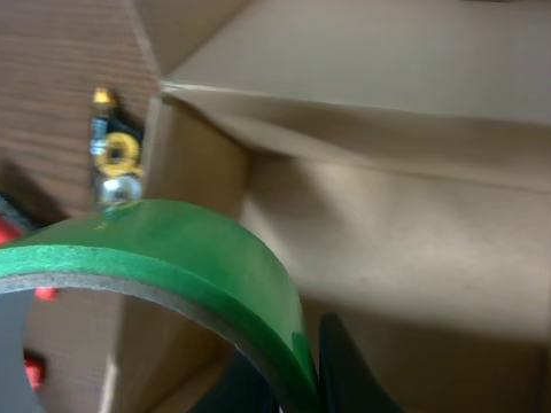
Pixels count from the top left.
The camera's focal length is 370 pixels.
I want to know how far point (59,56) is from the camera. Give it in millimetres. Approximately 280 mm.
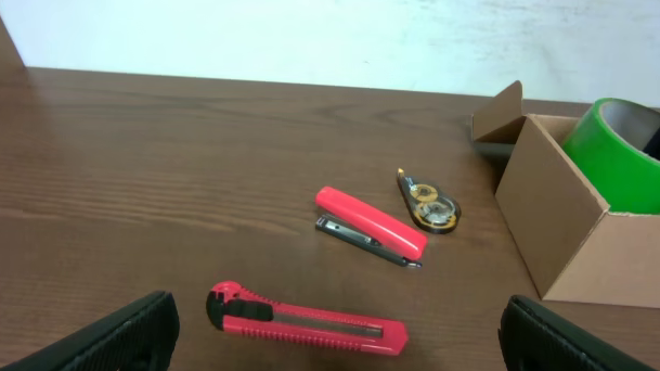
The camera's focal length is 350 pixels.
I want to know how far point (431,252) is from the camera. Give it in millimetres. Approximately 315 mm.
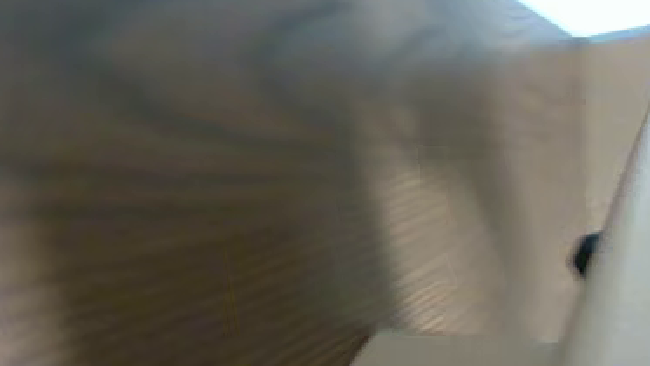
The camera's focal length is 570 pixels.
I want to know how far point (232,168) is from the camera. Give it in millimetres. Approximately 230 mm.
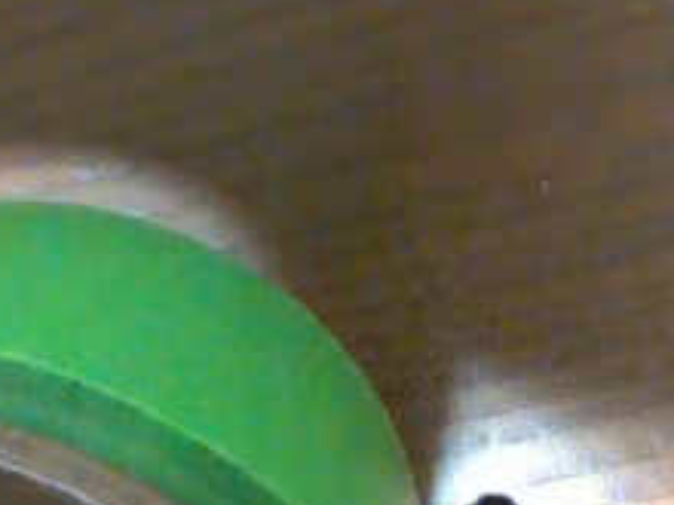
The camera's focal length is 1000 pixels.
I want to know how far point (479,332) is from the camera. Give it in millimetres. Approximately 119 mm.
